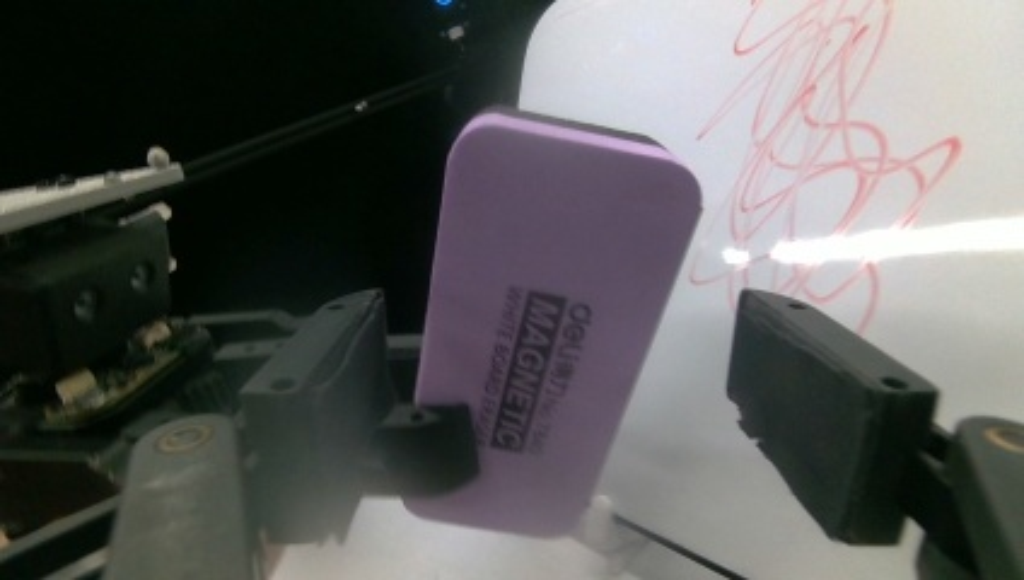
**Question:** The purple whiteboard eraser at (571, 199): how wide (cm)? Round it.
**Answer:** 5 centimeters

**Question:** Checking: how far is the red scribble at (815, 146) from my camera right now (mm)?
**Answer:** 188 millimeters

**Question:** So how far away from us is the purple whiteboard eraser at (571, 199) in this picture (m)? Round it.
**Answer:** 0.10 meters

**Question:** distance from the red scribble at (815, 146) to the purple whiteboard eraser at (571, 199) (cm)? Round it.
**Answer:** 14 centimeters

